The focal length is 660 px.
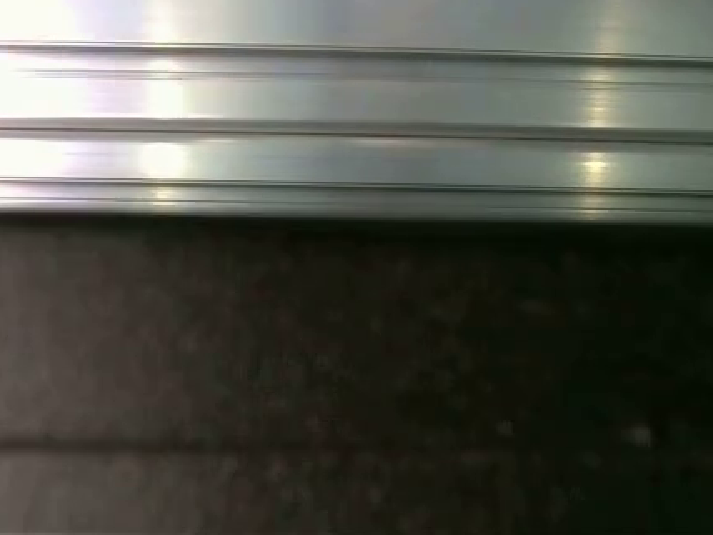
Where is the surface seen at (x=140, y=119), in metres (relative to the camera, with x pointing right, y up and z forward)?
(-0.066, 0.045, 0.200)

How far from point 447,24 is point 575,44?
0.038 m

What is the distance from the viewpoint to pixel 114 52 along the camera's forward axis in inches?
7.62

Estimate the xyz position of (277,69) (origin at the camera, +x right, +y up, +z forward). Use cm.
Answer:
(-2.4, 5.9, 19.5)

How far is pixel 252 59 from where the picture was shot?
0.194 meters

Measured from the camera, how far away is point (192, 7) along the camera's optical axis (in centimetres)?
19.2

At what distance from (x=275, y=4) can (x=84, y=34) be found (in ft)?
0.188

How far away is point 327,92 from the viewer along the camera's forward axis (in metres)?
0.197

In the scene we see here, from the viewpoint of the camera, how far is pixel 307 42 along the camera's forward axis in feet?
0.631

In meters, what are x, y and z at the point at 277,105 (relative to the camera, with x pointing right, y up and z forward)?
(-0.024, 0.049, 0.199)

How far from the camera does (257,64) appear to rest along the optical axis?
0.195m

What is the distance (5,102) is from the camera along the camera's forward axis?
0.198 meters

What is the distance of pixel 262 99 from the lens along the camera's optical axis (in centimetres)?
19.8

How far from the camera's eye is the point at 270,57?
7.63 inches

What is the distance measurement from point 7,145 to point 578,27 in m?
0.178
